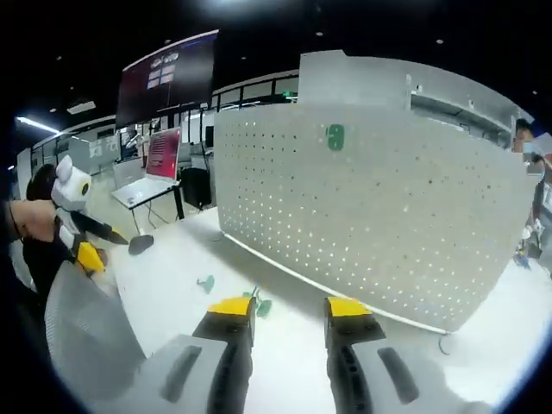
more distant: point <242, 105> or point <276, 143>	point <242, 105>
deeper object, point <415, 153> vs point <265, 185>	point <265, 185>
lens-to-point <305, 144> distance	11.7 inches
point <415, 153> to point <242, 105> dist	200.3 inches
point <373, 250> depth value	11.1 inches
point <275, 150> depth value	13.4 inches
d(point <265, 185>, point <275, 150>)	3.2 inches
